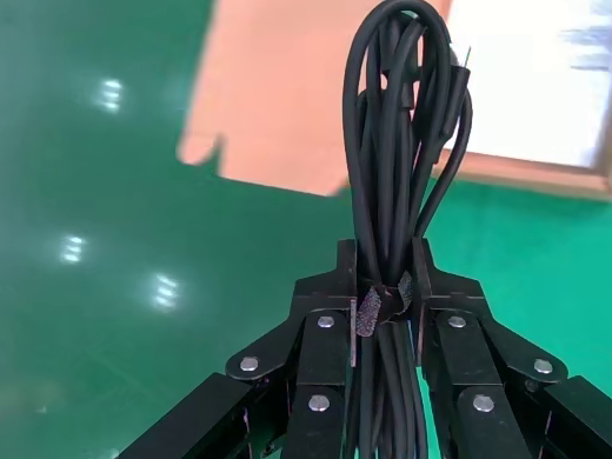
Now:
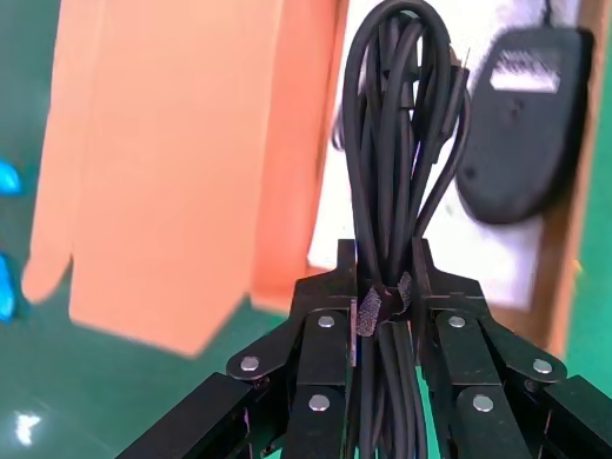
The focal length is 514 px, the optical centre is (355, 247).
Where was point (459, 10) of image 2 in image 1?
out of view
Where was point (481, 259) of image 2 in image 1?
[560, 131]
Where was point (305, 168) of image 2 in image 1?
hidden
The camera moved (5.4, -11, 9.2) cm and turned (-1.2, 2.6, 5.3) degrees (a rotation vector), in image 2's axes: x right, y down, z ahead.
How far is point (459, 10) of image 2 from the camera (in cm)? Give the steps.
Same point in image 1: out of view, so can't triangulate
Depth ≈ 28.6 cm
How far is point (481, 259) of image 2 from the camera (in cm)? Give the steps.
Same point in image 1: (560, 131)
Lens distortion: small
Without the rotation = (560, 131) rotated by (1.2, -2.6, -5.3) degrees = (523, 104)
Disparity in y = 104 − 259 = -155 px
Pixels from centre = 104 − 247 = -143 px
Depth = (focal length × move down − pixels from centre × move ahead) / disparity = (514 × (-11) − (-143) × 9.2) / (-155) = (-5654 − (-1315.6)) / (-155) = -4338.4 / (-155) = 28.0 cm
